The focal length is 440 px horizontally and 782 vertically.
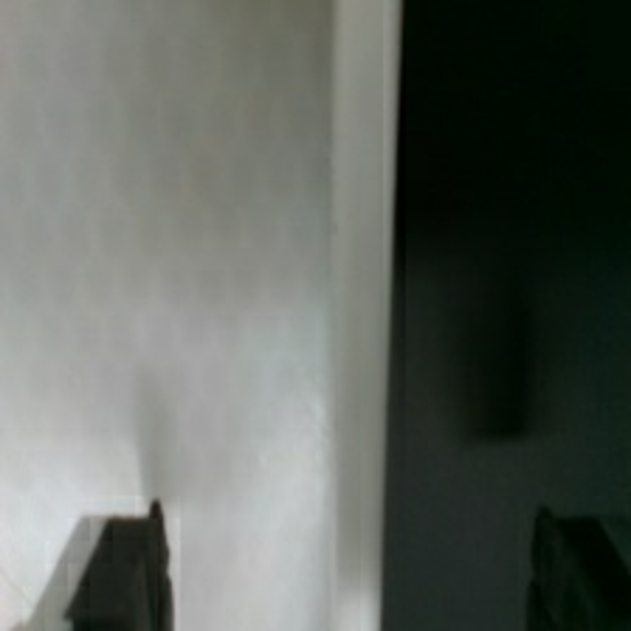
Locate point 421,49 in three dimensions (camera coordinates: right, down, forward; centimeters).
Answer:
(1.8, -2.7, 8.1)

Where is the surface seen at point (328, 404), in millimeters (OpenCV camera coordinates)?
(2, 11, 93)

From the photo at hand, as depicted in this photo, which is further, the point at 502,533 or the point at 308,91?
the point at 502,533

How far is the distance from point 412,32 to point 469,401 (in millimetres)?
45

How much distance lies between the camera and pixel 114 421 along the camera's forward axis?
92 mm

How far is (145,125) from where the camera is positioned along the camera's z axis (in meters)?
0.080

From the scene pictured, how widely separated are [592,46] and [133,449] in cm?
10.0

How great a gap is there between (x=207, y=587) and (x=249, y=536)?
12 millimetres

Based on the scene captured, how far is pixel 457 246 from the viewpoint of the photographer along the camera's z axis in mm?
89

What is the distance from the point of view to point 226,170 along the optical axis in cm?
8.3

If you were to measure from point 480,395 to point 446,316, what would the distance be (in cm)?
1.3

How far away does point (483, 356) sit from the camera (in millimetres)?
94

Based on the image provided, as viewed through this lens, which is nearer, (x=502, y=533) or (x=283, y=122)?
(x=283, y=122)

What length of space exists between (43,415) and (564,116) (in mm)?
108

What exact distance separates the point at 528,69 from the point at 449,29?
0.016 metres

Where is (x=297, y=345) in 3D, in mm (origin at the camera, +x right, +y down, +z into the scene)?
(-5, 4, 89)

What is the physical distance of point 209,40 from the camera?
7.8cm

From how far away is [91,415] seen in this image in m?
0.092

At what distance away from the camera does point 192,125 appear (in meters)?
0.081

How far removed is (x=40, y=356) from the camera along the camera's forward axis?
89mm
